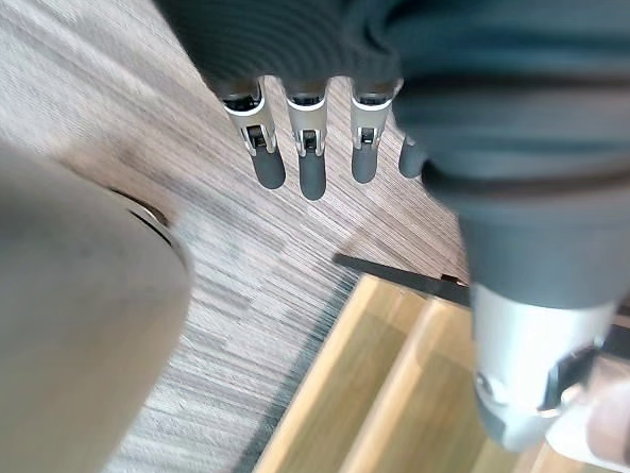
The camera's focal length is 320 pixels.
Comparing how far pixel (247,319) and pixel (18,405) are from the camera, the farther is pixel (247,319).
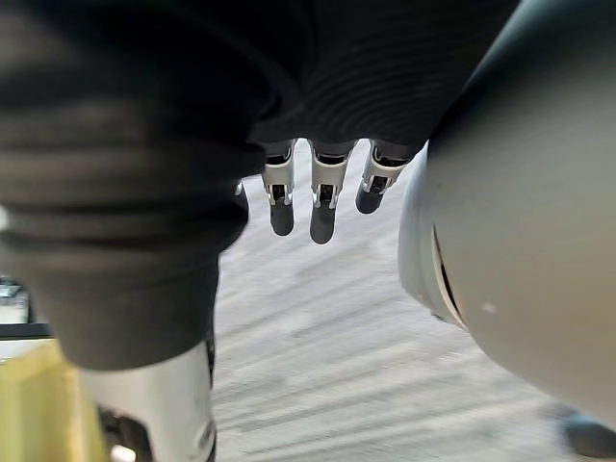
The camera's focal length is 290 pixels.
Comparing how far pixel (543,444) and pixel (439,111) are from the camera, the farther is pixel (543,444).
